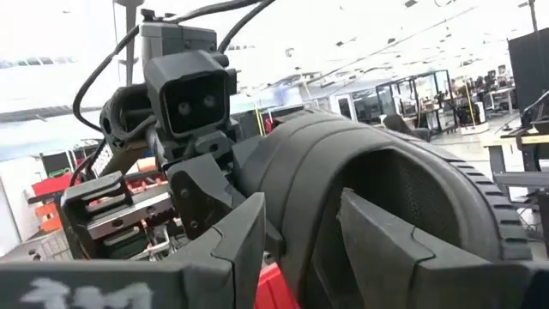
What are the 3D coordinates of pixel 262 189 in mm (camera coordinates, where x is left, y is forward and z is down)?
(7, 150, 18)

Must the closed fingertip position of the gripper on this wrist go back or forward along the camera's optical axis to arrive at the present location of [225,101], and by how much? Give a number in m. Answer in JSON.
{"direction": "forward", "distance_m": 0.094}

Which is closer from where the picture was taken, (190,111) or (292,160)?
(292,160)

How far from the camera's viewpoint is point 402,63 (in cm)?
449.6

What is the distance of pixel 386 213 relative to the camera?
8.3 cm

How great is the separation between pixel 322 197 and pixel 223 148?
98 millimetres

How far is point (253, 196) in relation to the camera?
0.10m

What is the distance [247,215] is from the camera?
3.19 inches

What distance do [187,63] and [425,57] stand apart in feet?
16.85

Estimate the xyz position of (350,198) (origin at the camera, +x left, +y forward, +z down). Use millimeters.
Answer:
(-26, 96, 15)

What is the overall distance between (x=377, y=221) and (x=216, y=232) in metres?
0.04

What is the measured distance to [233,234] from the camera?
0.227 ft

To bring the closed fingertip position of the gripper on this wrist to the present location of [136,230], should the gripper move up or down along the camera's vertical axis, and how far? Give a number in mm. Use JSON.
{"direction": "down", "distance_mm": 29}

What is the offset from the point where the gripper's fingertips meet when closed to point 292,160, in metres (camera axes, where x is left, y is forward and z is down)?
(0.002, 0.032, -0.016)

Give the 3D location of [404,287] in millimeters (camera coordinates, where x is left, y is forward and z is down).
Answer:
(-29, 63, 30)

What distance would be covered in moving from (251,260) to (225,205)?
86mm

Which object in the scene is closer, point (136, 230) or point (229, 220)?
point (229, 220)

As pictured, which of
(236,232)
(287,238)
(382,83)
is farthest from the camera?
(382,83)

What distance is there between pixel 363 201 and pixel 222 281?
5.9 cm

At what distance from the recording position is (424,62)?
4439 millimetres

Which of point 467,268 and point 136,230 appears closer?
point 467,268

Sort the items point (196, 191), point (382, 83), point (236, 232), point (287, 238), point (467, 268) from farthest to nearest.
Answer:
point (382, 83) → point (196, 191) → point (287, 238) → point (236, 232) → point (467, 268)

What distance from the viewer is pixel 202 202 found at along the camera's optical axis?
16.9cm

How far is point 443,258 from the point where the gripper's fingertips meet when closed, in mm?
57

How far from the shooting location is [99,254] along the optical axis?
0.574 ft

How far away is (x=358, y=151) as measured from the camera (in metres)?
0.12

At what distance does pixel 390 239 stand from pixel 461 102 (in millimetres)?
5200
